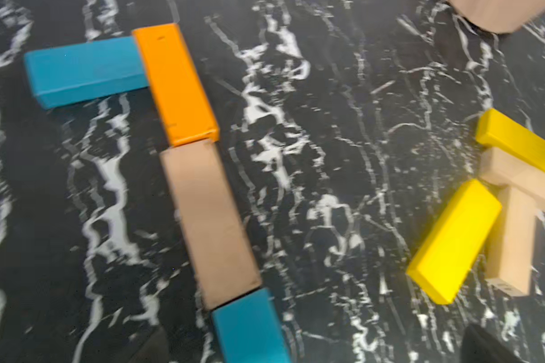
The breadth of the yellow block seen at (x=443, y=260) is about 0.035 m.
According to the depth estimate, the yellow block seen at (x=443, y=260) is 0.203 m from the camera.
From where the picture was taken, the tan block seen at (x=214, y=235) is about 0.171 m away.
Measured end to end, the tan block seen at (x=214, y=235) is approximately 0.089 m.
